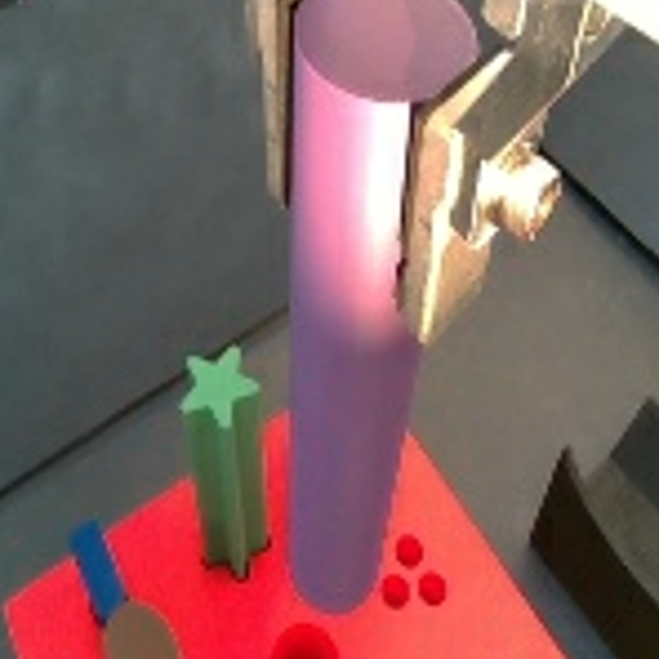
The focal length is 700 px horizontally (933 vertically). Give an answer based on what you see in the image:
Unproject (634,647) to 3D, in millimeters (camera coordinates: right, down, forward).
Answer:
(171, 134, 384)

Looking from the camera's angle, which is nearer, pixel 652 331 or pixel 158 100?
pixel 158 100

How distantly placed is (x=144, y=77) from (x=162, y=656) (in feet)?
1.06

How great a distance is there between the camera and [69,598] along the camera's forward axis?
357mm

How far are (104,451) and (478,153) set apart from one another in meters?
0.40

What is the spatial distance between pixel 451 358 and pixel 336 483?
1.094 feet

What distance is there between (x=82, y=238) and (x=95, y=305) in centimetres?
3.4

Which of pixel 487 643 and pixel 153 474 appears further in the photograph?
pixel 153 474

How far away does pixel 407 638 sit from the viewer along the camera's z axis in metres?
0.35

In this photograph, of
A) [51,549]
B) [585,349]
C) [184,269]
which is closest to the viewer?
[51,549]

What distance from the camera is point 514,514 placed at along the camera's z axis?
1.470 feet

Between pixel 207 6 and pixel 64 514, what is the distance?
0.28 meters

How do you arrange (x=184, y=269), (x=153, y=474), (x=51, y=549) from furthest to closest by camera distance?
(x=184, y=269)
(x=153, y=474)
(x=51, y=549)

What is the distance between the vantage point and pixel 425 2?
13.7 cm

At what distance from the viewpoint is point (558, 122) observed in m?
0.63

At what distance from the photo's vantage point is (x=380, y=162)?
0.417ft

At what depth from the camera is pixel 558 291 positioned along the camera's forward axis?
21.77 inches

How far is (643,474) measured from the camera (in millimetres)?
451

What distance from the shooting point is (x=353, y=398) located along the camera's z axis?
17.1cm

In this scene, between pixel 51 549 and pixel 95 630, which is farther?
pixel 51 549

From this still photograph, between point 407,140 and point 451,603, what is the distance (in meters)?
0.28

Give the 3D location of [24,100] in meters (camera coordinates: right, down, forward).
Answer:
(-0.192, -0.108, 0.441)

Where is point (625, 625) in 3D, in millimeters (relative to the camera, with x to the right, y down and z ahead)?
(166, 125, 384)
